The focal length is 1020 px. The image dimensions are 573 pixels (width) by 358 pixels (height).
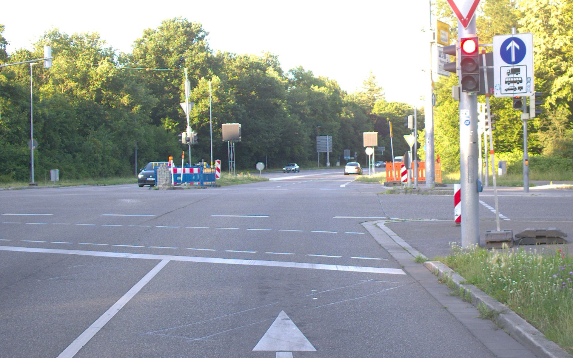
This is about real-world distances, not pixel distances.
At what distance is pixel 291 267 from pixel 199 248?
3.04 meters

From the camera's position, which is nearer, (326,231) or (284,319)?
(284,319)

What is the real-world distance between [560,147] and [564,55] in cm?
1188

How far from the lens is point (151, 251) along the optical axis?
1568cm

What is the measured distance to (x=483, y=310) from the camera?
995 centimetres

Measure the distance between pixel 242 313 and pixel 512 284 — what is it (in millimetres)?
2703

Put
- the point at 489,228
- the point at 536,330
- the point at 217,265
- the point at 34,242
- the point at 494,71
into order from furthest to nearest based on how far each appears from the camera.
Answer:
the point at 489,228
the point at 34,242
the point at 494,71
the point at 217,265
the point at 536,330

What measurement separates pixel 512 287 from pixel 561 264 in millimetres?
2124

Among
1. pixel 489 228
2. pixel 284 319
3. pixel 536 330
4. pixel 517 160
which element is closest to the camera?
pixel 536 330

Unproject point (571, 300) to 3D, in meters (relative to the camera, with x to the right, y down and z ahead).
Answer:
(2.54, 1.11, 9.07)

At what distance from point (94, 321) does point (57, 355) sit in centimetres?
157

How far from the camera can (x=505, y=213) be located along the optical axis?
909 inches

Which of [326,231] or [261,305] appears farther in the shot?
[326,231]

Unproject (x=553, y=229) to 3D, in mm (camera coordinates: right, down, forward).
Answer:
(4894, 986, 18644)

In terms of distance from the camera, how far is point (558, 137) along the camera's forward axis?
6522 centimetres

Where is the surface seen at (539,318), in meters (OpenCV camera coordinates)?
(2.22, 1.24, 8.91)

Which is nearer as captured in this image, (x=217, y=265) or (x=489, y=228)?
(x=217, y=265)

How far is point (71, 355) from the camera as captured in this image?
7.72 m

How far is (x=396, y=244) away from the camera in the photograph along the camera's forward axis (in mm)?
16937

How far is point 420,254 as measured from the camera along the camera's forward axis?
15280 millimetres

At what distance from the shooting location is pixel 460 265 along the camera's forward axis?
1274 centimetres

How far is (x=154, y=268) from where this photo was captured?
44.5ft

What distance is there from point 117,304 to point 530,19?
68865mm
